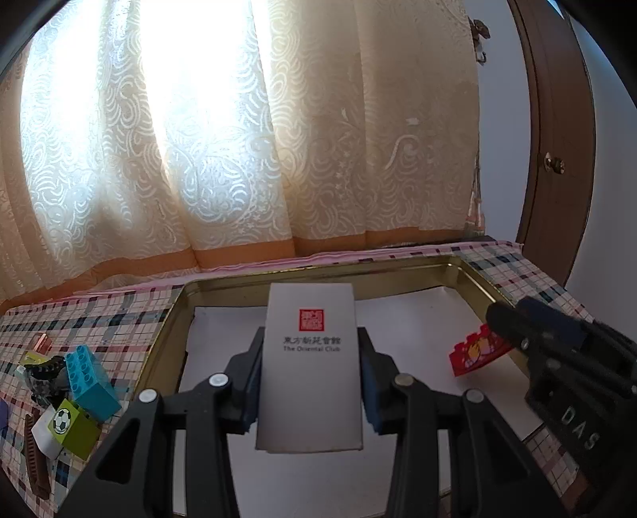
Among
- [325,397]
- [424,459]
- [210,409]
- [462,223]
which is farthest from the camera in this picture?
[462,223]

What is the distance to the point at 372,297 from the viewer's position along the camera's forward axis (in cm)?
24.9

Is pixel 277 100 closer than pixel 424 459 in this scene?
No

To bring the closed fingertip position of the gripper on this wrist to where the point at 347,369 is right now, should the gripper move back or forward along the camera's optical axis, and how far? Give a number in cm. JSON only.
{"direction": "back", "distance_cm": 3.9}

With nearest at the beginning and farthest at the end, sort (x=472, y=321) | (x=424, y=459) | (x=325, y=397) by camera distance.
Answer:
(x=424, y=459)
(x=325, y=397)
(x=472, y=321)

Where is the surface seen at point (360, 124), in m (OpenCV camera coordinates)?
(0.062, -0.184, 0.259)

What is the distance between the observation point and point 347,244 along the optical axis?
0.35 metres

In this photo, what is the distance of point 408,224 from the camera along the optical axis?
0.36 meters

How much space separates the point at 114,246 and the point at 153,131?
196 mm

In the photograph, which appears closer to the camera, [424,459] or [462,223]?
[424,459]

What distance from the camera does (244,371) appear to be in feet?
0.28

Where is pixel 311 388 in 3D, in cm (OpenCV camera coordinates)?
(0.0, 4.5, 8.7)

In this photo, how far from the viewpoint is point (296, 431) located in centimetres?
7.6

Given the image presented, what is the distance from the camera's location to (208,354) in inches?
7.60

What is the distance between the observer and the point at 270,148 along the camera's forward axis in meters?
0.26

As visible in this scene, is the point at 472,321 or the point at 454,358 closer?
the point at 454,358

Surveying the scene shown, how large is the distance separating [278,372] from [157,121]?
12.07 inches

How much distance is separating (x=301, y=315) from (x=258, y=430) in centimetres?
5.2

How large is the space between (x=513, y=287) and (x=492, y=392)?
0.20 meters

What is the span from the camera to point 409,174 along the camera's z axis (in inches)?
12.07

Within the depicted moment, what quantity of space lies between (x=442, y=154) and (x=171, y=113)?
1.222ft

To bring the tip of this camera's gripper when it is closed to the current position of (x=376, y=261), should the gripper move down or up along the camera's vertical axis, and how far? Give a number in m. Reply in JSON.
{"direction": "up", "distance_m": 0.046}

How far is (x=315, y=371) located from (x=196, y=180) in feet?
0.88

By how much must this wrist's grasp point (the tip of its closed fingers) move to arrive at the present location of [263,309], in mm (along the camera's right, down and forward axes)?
(-47, 2, 106)

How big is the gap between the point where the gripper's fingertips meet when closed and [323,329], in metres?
0.03

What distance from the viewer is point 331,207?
31.9 cm

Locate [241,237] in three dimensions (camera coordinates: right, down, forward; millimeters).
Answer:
(-94, -47, 317)
